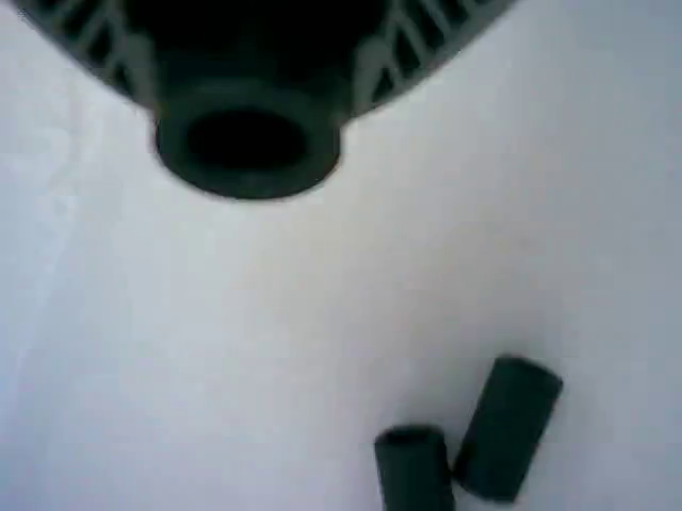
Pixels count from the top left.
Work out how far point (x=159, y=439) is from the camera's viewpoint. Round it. ~25 cm.
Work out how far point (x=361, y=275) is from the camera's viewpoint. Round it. ~27 cm.
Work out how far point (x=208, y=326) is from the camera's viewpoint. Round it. ~26 cm.
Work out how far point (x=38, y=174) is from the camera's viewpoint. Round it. ~27 cm.
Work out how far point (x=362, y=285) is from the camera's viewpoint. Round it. ~27 cm.
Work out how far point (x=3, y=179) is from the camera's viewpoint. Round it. ~27 cm.
